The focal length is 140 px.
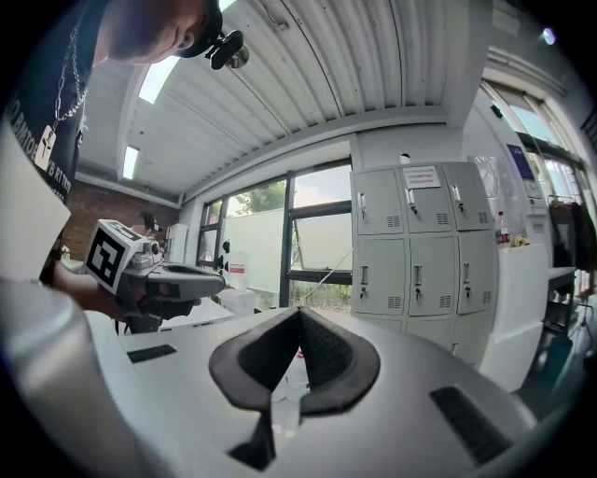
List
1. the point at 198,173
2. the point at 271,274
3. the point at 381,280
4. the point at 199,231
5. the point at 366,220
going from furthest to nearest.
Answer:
the point at 199,231 → the point at 198,173 → the point at 271,274 → the point at 366,220 → the point at 381,280

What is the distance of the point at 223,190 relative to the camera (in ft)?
8.759

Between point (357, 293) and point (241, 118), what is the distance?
2212mm

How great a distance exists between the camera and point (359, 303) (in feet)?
2.386

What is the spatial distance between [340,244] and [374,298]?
98.6 centimetres

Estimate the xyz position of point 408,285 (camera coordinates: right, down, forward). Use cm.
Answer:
(57.8, 25.5, 62.4)

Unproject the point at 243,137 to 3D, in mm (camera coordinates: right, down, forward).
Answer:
(-811, -1448, 1715)

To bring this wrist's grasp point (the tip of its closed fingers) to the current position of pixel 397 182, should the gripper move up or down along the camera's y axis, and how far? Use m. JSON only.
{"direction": "up", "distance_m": 0.391}

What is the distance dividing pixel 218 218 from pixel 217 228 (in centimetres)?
20.1

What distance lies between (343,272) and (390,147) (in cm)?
146.0

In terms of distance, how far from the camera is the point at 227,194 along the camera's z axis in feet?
9.312

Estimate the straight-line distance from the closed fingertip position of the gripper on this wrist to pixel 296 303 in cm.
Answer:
188.5

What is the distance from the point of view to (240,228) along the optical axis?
2493mm

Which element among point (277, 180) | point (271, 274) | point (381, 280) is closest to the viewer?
point (381, 280)

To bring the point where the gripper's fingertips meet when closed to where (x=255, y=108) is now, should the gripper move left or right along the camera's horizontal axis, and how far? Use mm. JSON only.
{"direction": "left", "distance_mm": 521}

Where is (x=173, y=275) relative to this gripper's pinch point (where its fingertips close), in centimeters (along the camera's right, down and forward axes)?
(-15.0, -0.5, 3.0)

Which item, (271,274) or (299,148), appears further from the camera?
(271,274)

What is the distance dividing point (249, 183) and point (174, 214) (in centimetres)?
290.5

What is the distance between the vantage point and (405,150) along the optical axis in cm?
110.4

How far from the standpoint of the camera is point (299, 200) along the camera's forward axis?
6.534 feet

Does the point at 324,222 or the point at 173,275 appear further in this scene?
the point at 324,222

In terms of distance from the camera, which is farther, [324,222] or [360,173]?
[324,222]

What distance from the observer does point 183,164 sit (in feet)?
6.936

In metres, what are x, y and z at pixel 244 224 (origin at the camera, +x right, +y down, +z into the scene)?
(-0.993, -0.235, 2.441)

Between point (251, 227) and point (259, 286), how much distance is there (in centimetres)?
99.2

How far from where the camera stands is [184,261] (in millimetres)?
2773

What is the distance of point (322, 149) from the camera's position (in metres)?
1.596
